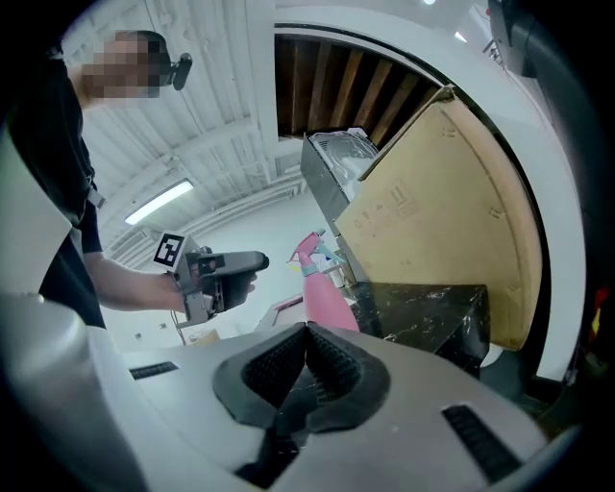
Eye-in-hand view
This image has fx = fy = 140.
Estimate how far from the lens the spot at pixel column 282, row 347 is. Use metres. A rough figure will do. 0.07 m
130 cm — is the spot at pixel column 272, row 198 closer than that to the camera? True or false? false
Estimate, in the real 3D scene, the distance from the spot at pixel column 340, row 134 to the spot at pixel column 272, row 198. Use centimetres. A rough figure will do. 200 cm
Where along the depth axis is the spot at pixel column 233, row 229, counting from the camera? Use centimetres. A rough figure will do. 275 cm
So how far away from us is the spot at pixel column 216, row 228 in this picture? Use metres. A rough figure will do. 2.71 m
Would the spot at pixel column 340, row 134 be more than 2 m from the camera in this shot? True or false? false
